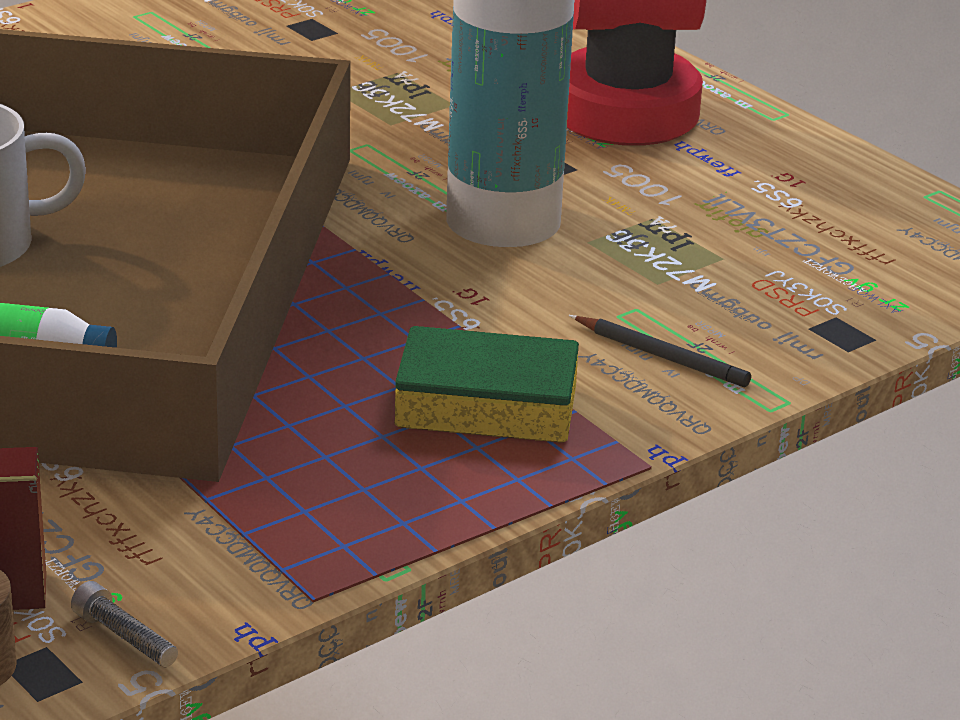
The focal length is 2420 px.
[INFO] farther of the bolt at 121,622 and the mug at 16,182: The mug
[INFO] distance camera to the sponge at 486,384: 1.36m
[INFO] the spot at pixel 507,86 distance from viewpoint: 1.51m
